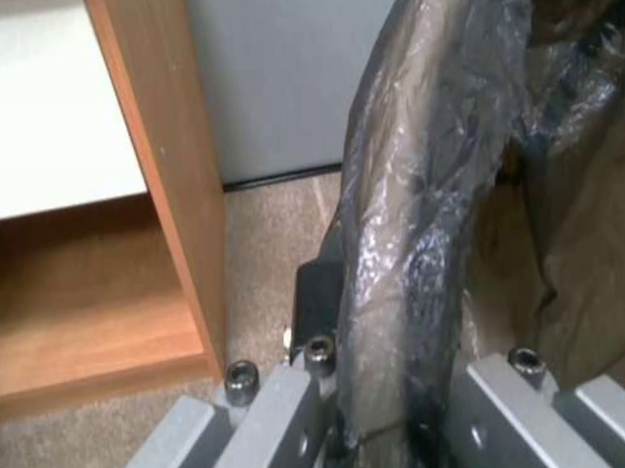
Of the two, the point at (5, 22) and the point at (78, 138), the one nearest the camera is the point at (5, 22).
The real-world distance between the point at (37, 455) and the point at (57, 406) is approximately 0.05m.
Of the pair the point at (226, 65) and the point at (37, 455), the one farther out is the point at (226, 65).
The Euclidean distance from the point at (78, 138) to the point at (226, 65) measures 0.37m.
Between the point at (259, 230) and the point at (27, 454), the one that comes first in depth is the point at (27, 454).
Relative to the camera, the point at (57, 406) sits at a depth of 0.54m.
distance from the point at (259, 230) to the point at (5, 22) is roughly 0.49m
